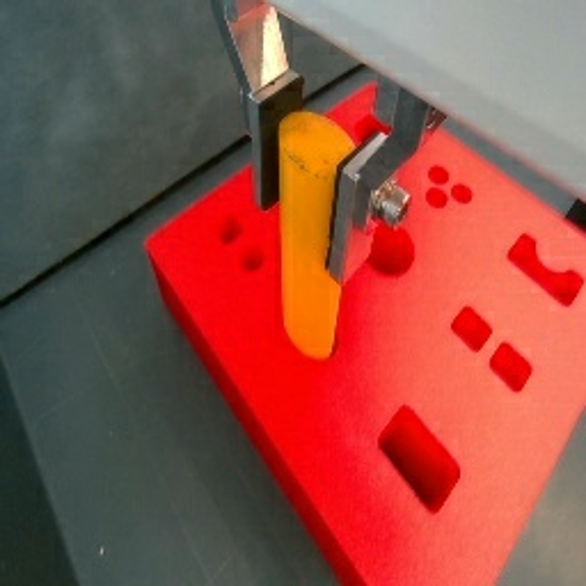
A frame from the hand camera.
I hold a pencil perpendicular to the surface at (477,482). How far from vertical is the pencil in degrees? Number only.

1

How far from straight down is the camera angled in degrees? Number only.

37

